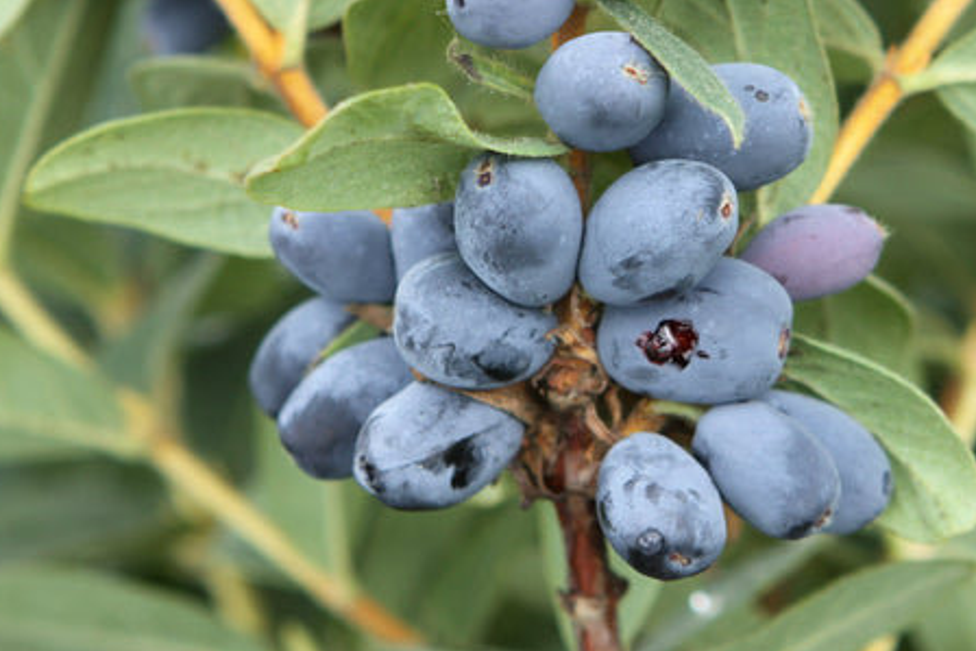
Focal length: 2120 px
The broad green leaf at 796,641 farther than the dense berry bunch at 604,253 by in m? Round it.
0.05 metres
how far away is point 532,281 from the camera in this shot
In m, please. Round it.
0.18 metres
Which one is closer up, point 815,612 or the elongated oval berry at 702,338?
the elongated oval berry at 702,338
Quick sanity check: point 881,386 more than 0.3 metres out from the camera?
no
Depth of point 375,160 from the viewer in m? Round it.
0.17 metres
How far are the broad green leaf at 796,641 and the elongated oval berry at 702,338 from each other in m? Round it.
0.06 metres
